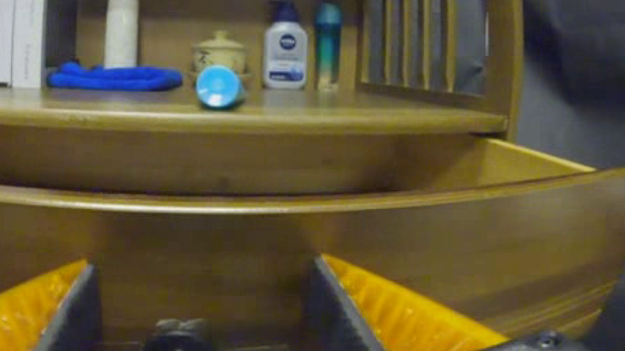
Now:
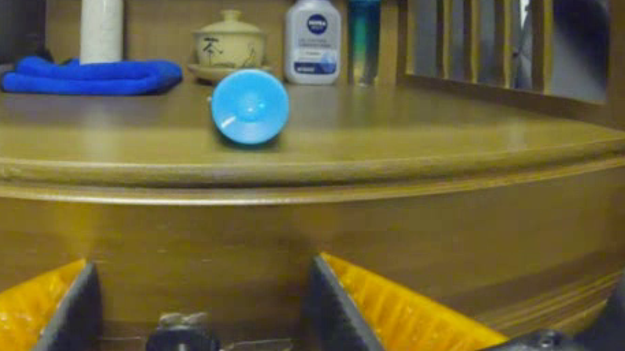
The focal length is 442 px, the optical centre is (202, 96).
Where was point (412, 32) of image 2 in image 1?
[366, 48]
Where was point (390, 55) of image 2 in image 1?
[349, 67]
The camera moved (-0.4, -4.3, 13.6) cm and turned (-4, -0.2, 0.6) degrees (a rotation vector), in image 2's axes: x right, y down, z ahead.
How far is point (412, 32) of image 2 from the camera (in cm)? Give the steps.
Match in image 1: (366, 48)
Lens distortion: too large to triangulate
Estimated depth ≈ 48.5 cm
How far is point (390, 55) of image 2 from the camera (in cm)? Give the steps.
Match in image 1: (349, 67)
Lens distortion: too large to triangulate
Estimated depth ≈ 51.1 cm
